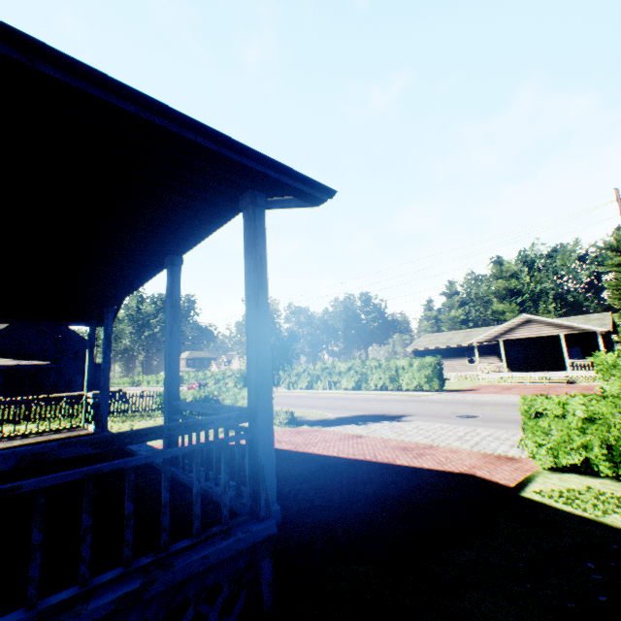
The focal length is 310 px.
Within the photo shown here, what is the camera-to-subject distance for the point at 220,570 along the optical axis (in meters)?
2.70

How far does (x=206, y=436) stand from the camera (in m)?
4.03

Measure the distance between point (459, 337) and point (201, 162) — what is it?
44.1 meters

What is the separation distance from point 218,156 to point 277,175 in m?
0.62

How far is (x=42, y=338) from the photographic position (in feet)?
120

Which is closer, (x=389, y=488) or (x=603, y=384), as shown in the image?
(x=389, y=488)

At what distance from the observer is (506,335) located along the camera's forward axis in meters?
31.6

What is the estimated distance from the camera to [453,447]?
10.5m

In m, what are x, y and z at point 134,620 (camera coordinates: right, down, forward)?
(-1.26, 2.22, 2.22)

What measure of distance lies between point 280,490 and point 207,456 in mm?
2822

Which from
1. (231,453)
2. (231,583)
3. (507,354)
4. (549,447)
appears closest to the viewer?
(231,583)

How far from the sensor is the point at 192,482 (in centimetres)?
413

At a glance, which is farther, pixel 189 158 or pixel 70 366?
pixel 70 366

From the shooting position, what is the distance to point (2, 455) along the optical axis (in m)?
1.90

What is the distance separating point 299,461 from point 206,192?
7.44m

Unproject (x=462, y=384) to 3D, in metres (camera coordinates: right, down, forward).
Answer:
(16.44, 8.04, 33.62)

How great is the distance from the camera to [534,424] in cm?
799

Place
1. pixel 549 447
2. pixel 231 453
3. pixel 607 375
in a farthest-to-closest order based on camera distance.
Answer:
pixel 607 375 → pixel 231 453 → pixel 549 447

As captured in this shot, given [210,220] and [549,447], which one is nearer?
[210,220]

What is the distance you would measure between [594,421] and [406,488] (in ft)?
16.0

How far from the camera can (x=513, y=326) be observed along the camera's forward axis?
3125cm

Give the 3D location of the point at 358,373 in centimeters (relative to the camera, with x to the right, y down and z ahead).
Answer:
(514, 670, 3322)

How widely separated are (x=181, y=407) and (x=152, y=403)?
669 inches
